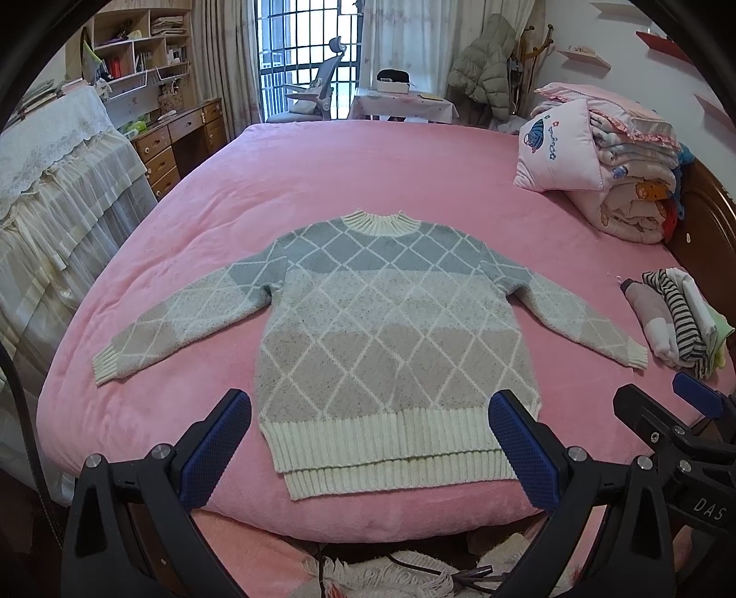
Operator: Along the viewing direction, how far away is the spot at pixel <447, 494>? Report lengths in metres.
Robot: approx. 0.279 m
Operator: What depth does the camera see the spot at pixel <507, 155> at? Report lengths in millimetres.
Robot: approx. 1075 mm
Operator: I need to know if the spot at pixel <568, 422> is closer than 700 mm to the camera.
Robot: yep
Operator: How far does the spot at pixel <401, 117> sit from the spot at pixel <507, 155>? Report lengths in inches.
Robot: approx. 34.5 in
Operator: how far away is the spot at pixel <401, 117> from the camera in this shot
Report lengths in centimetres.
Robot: approx. 158.1 cm
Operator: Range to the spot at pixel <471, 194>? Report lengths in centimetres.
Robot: approx. 77.2 cm
